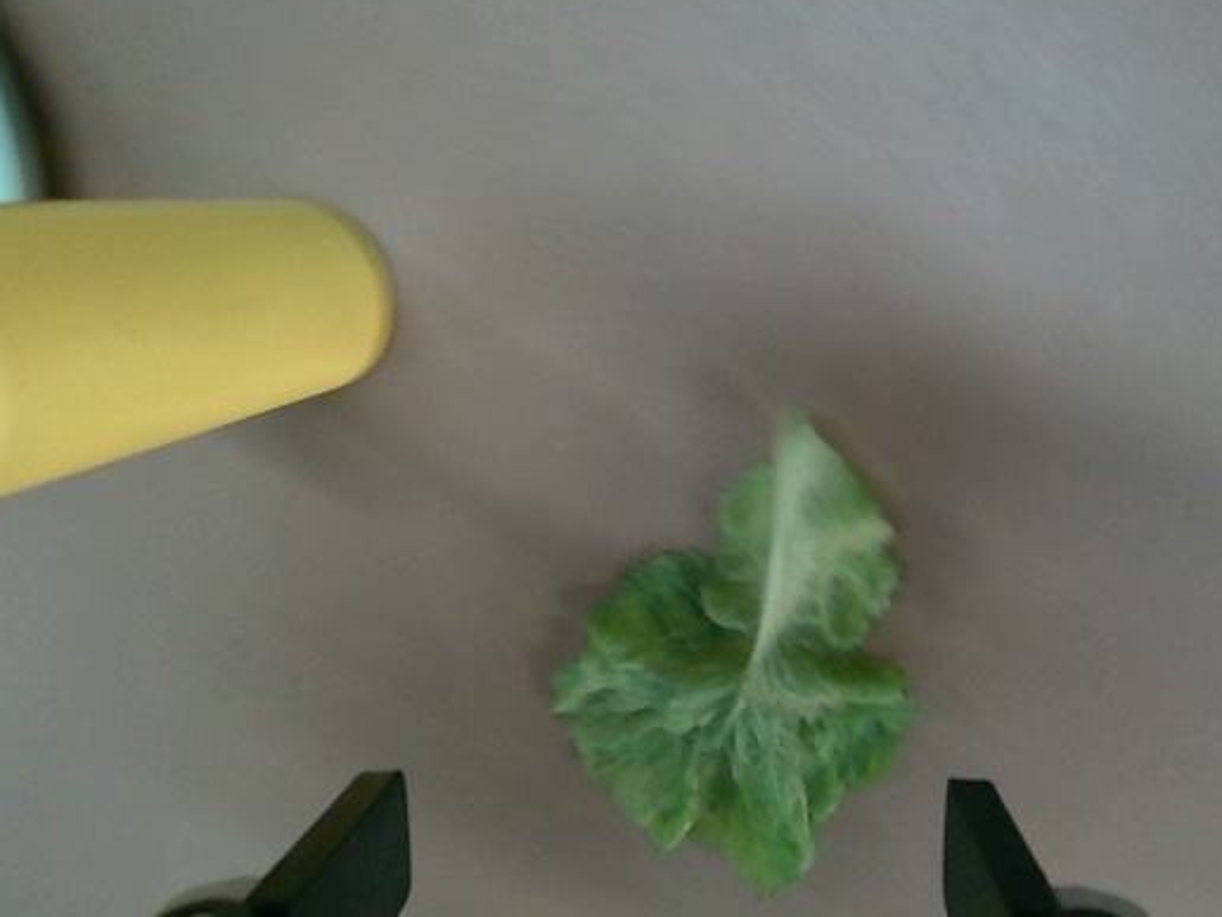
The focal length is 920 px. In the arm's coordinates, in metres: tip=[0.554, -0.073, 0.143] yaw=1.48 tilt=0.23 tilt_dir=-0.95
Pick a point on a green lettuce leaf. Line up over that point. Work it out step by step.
Green lettuce leaf: at (725, 704)
Going straight down, the gripper lands at: (772, 562)
Offset right in the image ~ -0.017 m
Offset up in the image ~ -0.055 m
Image right, in the arm's axes = (cos(yaw), sin(yaw)) = (cos(1.48), sin(1.48)) = (0.091, 0.996)
Image up, in the arm's axes = (-sin(yaw), cos(yaw)) = (-0.996, 0.091)
Move = offset right * image right + offset up * image up = -0.017 * (0.091, 0.996) + (-0.055) * (-0.996, 0.091) = (0.053, -0.022) m
New position = tip + move = (0.554, -0.073) + (0.053, -0.022) = (0.607, -0.095) m
Distance to move = sqrt(0.053**2 + (-0.022)**2) = 0.057 m
Lined up to begin with (within 0.02 m)? 0.057 >= 0.02, so no
